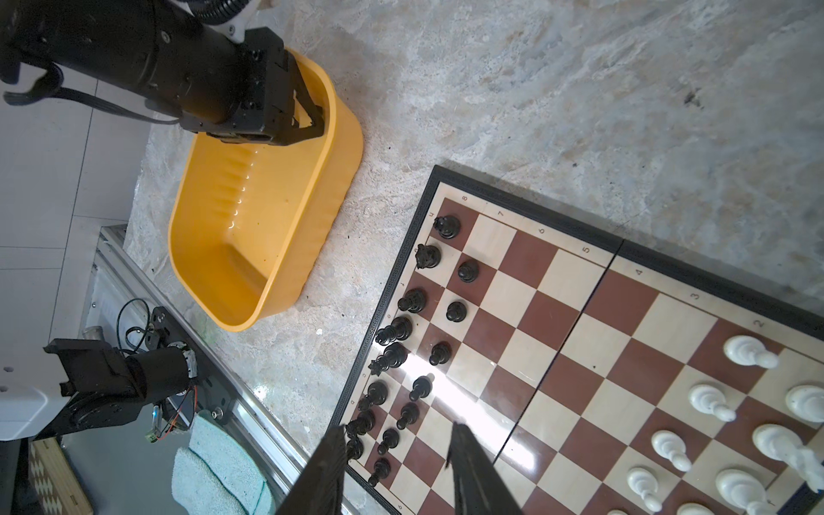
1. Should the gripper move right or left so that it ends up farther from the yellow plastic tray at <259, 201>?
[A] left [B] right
B
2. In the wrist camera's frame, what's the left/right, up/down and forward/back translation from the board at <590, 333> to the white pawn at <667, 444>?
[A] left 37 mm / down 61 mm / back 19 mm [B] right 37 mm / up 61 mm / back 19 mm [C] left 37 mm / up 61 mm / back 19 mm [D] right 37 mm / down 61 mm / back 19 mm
D
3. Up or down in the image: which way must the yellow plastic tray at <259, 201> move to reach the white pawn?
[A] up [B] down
B
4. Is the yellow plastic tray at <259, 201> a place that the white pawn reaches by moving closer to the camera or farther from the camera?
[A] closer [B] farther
B
